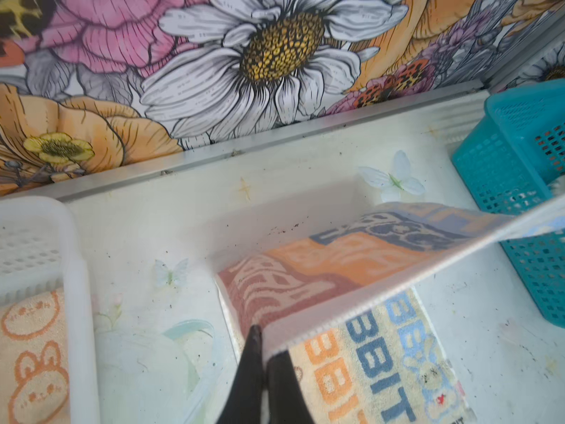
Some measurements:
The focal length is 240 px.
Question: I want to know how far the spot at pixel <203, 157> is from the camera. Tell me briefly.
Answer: Around 0.359 metres.

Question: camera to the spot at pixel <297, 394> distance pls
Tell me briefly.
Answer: Looks like 0.064 metres.

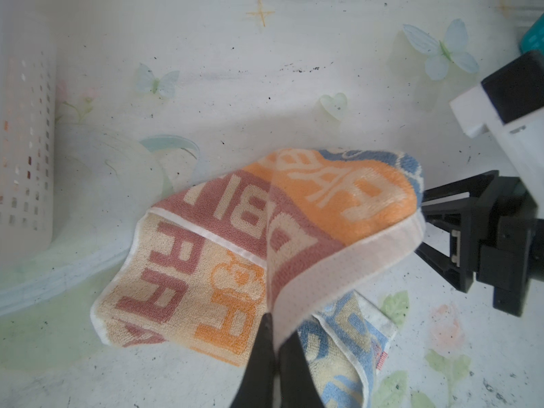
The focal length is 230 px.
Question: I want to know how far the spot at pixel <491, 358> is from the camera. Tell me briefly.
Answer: Around 0.243 metres.

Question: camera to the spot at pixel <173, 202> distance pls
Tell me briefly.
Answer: Looks like 0.208 metres.

